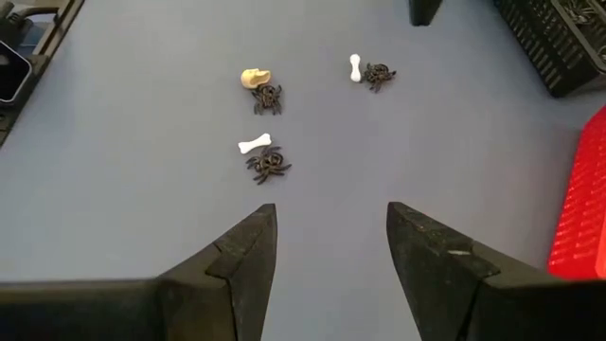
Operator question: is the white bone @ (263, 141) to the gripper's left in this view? Yep.
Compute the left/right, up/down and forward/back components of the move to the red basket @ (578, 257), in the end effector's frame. Right by 14.4 centimetres, down by 5.1 centimetres, forward by 4.7 centimetres.
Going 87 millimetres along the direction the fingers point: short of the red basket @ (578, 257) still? Nope.
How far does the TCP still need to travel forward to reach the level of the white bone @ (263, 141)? 13.9 centimetres.
